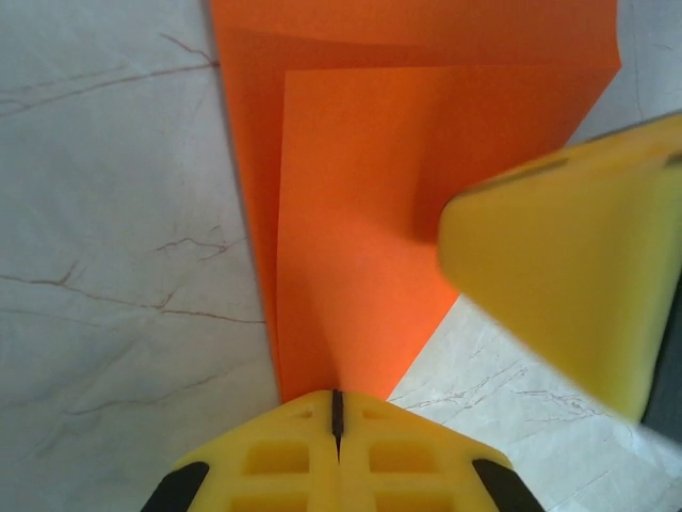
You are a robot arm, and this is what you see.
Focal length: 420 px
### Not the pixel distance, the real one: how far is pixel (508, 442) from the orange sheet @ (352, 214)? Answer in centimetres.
10.7

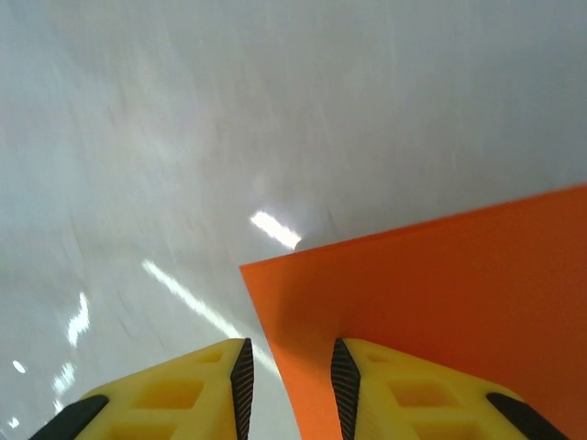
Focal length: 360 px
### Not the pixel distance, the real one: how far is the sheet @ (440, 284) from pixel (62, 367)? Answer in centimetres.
16.6

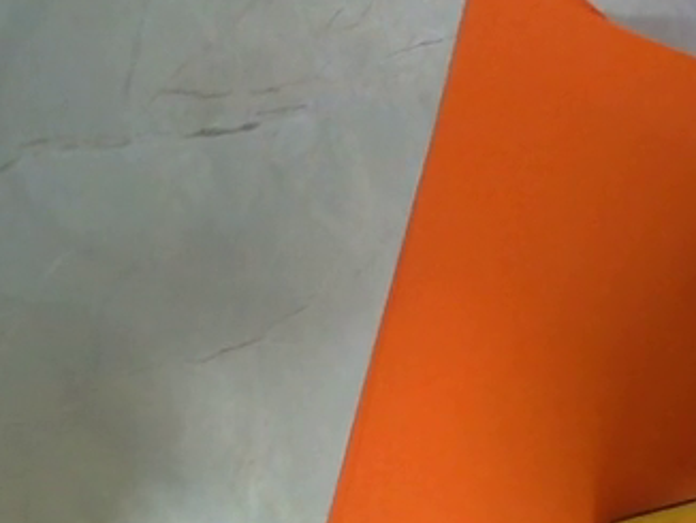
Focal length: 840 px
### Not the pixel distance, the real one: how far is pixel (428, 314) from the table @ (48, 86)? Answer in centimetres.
6.5

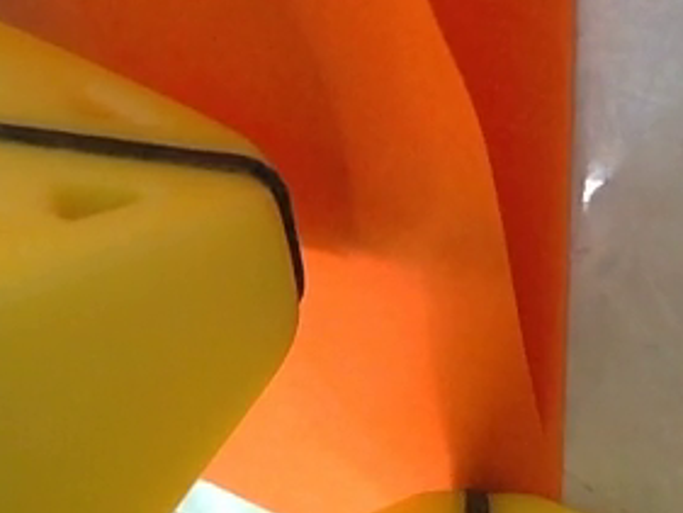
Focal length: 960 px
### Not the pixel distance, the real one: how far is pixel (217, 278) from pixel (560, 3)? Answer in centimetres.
3.0

